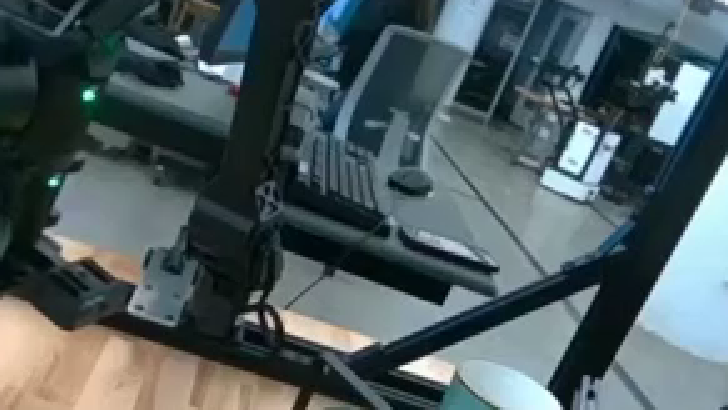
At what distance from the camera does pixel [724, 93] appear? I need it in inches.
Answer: I'd say 30.9 inches.
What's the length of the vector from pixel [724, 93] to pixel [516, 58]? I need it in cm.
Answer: It comes to 484.6 centimeters.
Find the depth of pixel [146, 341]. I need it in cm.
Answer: Pixel [146, 341] sits about 77.5 centimeters away.
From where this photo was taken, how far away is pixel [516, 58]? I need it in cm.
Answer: 551.7 centimeters or so.
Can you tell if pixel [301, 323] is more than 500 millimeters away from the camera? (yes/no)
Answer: Yes
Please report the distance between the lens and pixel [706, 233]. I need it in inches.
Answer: I'd estimate 177.2 inches.
